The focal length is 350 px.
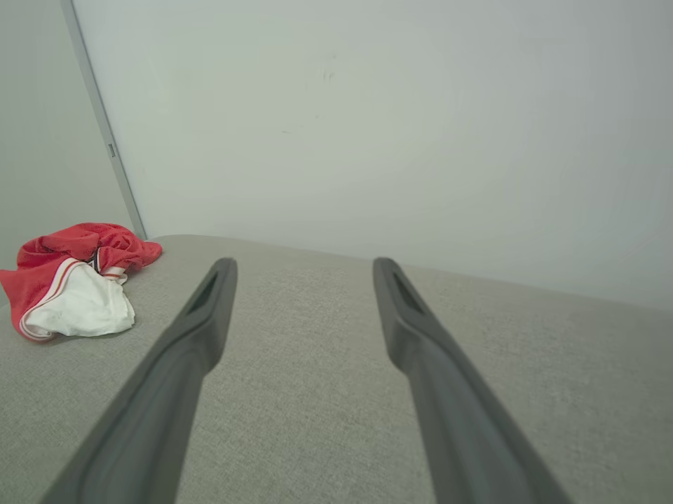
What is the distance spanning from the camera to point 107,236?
479 mm

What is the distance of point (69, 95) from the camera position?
820 mm

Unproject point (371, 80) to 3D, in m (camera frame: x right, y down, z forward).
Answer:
(0.058, -0.284, 0.568)

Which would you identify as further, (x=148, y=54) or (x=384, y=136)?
(x=148, y=54)

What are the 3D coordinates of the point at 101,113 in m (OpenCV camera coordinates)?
(-0.676, -0.403, 0.905)

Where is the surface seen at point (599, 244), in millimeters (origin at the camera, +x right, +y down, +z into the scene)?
(384, -11, 530)

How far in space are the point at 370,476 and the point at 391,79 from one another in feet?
1.79

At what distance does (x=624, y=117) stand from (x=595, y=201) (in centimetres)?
11.4

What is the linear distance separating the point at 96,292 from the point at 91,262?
0.08m

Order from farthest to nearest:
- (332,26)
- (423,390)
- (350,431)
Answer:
(332,26), (350,431), (423,390)

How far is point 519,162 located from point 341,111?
30.0cm

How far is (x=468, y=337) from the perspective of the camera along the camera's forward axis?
321mm

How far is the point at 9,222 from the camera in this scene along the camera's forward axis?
2.459 feet

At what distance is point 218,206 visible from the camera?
85.3 cm

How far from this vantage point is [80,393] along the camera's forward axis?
10.99 inches

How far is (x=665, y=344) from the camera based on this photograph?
307 millimetres

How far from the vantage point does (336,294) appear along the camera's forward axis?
39.8 centimetres

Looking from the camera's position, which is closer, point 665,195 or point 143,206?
point 665,195

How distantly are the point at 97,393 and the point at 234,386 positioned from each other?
125mm

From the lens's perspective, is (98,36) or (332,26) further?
(98,36)

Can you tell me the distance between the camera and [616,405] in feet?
0.82

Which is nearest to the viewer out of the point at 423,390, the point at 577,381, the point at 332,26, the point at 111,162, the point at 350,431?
the point at 423,390

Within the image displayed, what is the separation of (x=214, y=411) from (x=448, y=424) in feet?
0.79
